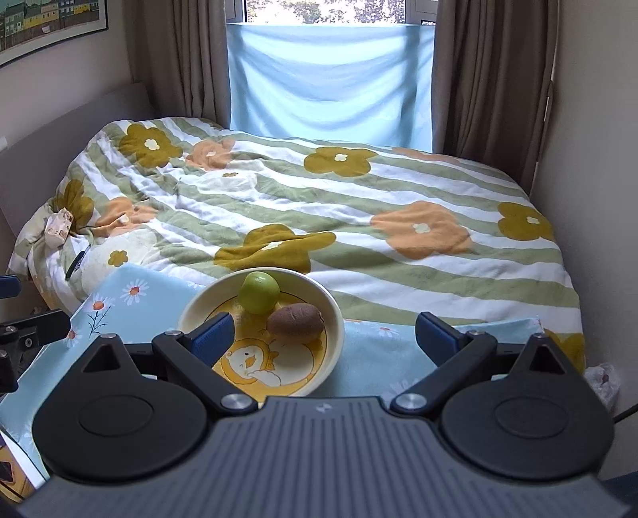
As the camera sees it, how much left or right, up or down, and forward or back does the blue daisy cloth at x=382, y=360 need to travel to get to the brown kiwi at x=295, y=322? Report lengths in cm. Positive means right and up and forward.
(-9.9, 4.8, -0.1)

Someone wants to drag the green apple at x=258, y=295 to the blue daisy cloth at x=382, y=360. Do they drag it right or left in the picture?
right

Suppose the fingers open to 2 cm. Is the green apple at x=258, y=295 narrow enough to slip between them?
no

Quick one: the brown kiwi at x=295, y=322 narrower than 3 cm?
no

